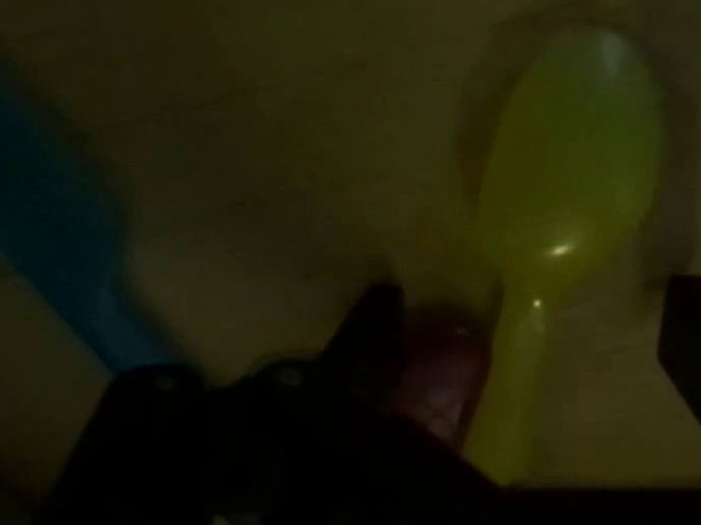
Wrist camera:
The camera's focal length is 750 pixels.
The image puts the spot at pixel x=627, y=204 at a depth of 12.5 cm.
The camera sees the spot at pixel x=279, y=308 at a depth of 15.8 cm.
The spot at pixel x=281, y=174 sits 13.6 cm from the camera.
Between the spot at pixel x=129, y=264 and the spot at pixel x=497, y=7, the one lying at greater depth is the spot at pixel x=129, y=264.
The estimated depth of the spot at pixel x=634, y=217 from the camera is 12.7 cm.
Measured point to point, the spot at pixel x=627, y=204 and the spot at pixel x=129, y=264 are 9.3 cm apart.
